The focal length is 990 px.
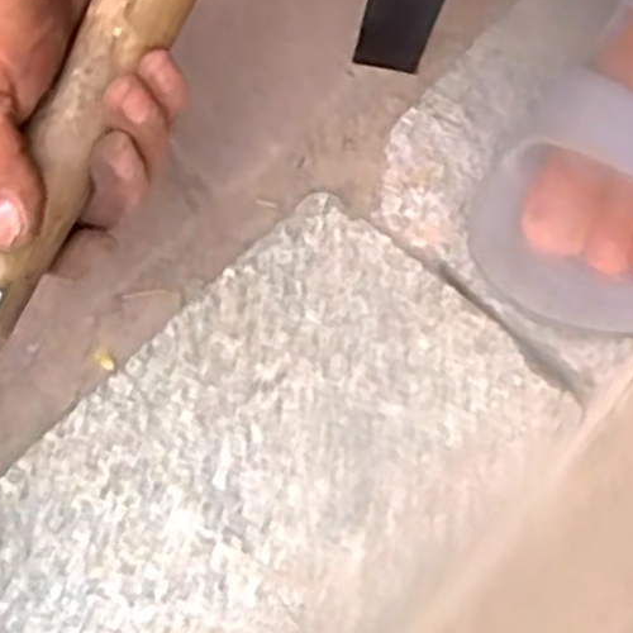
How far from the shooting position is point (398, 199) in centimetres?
44.5

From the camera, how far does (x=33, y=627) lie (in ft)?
1.262

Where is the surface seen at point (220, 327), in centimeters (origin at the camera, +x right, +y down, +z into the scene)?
(-4.1, 0.4, 42.7)

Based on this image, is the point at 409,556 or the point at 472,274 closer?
the point at 409,556

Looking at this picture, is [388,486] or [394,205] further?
[394,205]

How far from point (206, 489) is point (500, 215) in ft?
0.532

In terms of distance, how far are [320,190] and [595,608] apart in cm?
33.6

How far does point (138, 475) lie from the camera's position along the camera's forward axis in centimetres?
40.5

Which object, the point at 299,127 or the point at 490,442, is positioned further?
the point at 299,127

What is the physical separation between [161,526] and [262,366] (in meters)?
0.075

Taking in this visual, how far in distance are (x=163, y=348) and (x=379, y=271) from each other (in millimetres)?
98

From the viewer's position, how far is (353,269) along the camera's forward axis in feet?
1.422

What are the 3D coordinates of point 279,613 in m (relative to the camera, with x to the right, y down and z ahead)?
(-0.014, 0.108, 0.382)

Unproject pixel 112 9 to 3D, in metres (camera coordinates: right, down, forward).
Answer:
(-0.078, -0.116, 0.362)

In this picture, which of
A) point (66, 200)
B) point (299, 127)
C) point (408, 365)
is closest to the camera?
point (66, 200)

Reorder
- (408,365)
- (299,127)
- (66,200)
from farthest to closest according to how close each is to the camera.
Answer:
(299,127) > (408,365) > (66,200)

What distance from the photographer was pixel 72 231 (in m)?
0.379

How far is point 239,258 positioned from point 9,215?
12.3cm

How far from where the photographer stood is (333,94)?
18.71 inches

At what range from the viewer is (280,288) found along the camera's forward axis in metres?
0.432

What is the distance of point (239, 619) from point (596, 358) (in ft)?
0.578

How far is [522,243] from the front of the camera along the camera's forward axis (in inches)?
15.79

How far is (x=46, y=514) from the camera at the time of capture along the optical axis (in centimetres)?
40.1
